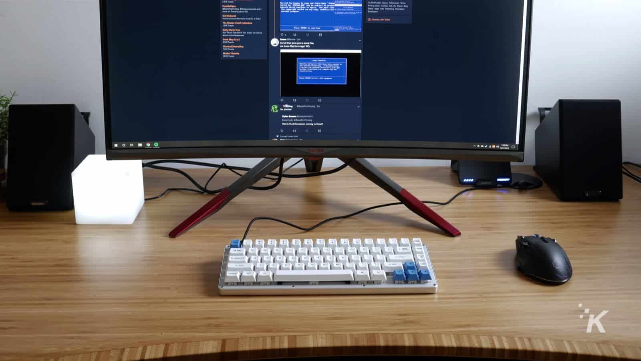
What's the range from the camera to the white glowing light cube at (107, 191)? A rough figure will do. 153 cm
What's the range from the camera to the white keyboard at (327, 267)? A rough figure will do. 133 cm
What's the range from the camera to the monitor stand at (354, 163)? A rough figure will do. 161 cm
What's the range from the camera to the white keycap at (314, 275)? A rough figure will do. 131 cm
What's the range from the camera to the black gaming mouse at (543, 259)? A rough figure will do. 135 cm
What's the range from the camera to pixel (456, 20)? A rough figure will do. 150 cm
